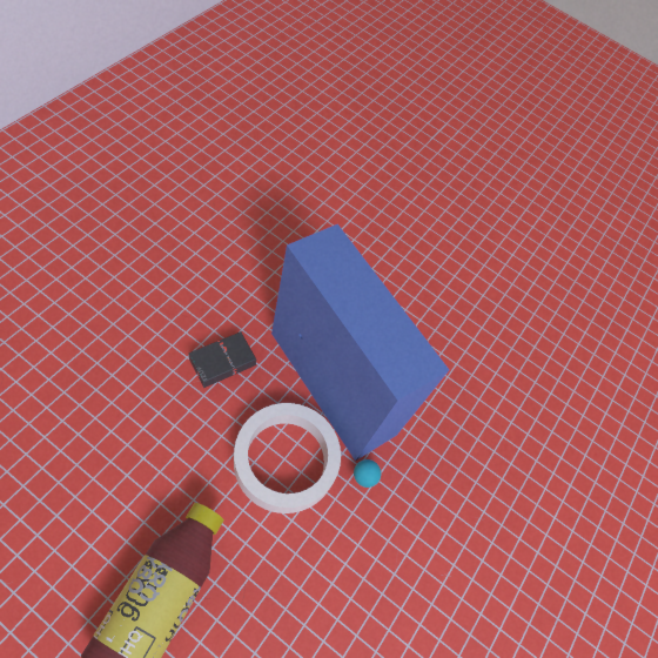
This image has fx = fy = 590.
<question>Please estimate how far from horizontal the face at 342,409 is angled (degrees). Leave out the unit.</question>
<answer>90</answer>
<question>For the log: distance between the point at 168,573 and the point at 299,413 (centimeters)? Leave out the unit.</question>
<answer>18.5</answer>
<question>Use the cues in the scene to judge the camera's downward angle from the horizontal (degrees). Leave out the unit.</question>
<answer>59</answer>
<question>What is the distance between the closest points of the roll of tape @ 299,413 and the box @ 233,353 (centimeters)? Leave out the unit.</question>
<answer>5.3</answer>
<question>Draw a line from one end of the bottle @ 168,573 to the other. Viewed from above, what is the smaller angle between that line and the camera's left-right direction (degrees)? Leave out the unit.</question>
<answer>63</answer>
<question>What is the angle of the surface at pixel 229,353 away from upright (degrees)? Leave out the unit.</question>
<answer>90</answer>
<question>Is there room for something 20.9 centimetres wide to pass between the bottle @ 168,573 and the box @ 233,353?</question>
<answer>No.</answer>
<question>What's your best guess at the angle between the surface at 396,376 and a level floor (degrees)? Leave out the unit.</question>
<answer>0</answer>
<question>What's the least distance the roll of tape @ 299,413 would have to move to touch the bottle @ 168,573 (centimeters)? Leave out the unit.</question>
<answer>3.4</answer>
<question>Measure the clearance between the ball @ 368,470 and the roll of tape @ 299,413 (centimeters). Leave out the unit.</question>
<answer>1.6</answer>
